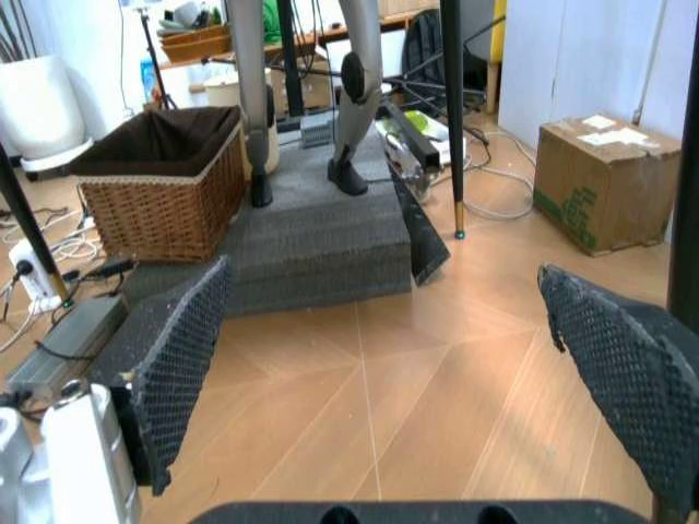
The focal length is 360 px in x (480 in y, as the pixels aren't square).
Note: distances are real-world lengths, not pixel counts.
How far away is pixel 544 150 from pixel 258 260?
91.4 cm

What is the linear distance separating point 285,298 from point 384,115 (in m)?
1.139

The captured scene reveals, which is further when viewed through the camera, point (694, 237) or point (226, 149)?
point (226, 149)

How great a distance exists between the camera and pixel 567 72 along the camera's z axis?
127.0cm

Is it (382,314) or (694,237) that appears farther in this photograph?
(382,314)

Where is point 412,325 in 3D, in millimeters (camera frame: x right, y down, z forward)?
(158, 117, 854)

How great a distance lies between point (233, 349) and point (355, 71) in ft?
2.037

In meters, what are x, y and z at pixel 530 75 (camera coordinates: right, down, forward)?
(0.786, -0.597, 1.503)

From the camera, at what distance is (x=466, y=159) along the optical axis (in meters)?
1.552

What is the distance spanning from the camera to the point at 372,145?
1.454 metres

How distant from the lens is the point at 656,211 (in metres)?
0.917

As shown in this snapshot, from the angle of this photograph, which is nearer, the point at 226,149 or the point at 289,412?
the point at 289,412

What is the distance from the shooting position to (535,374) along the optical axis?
2.315 feet

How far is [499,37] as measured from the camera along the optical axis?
5.922 ft

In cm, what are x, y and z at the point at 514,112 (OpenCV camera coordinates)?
(79.8, -52.9, 166.9)

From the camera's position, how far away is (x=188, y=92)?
2148 millimetres

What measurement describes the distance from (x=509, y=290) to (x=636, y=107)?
0.584 m

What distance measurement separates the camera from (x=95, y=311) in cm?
96.5

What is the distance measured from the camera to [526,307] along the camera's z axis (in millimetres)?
846

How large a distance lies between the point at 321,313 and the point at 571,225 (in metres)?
0.748

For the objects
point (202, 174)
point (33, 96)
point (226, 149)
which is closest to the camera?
point (202, 174)

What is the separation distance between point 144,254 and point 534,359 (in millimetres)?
979

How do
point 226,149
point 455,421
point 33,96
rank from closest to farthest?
point 455,421 < point 226,149 < point 33,96
